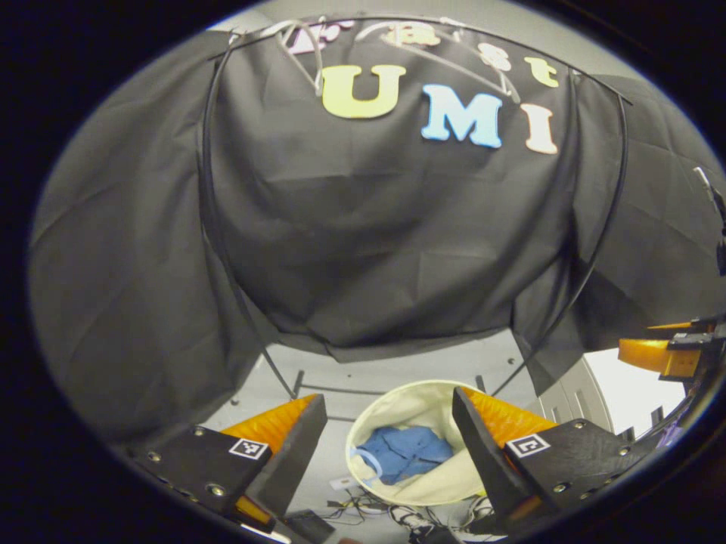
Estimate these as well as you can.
### What's the camera depth reading for the point at 425,338?
1259 mm

### Quick one: the point at 353,359 nearer the lens than the point at 373,121? Answer yes or no.
no

### Depth reading at the point at 326,276?
1074 mm

### how far away is the point at 338,311 from the point at 425,338
513 mm

### i need the depth for the point at 282,278
1059 mm

### What's the range from the camera to the point at 338,311?
1167 mm

### Camera distance of the point at 414,348?
1219 mm

